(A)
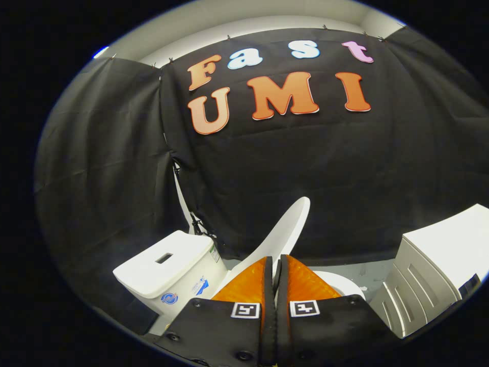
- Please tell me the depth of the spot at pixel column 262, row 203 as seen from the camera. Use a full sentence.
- The estimated depth of the spot at pixel column 262, row 203 from the camera is 1104mm.
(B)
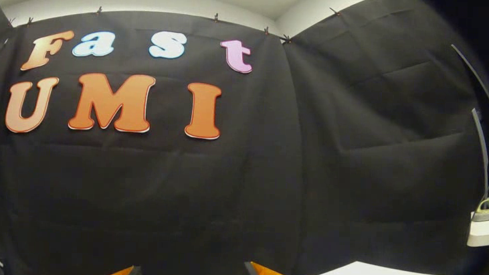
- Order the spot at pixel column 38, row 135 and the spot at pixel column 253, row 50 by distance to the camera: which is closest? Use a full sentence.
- When the spot at pixel column 38, row 135 and the spot at pixel column 253, row 50 are compared by distance to the camera, the closer is the spot at pixel column 38, row 135.
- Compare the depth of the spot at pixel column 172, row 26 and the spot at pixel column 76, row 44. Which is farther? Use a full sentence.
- Ranking the spot at pixel column 172, row 26 and the spot at pixel column 76, row 44 by depth, the farther comes out as the spot at pixel column 172, row 26.
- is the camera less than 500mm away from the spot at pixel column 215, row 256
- no
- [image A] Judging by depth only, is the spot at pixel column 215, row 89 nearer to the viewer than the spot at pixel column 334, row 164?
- no
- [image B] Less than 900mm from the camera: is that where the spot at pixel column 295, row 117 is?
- no
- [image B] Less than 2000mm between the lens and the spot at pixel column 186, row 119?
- yes
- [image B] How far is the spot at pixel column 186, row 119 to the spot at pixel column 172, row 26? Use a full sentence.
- The Euclidean distance from the spot at pixel column 186, row 119 to the spot at pixel column 172, row 26 measures 762mm.
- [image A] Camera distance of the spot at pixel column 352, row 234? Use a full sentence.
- Relative to the camera, the spot at pixel column 352, row 234 sits at a depth of 929mm.
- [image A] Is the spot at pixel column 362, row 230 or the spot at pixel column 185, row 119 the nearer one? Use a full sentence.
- Of the spot at pixel column 362, row 230 and the spot at pixel column 185, row 119, the lower depth value goes to the spot at pixel column 362, row 230.
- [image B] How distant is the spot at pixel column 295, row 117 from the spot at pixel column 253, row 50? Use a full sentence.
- distance from the spot at pixel column 253, row 50 to the spot at pixel column 295, row 117 is roughly 557mm
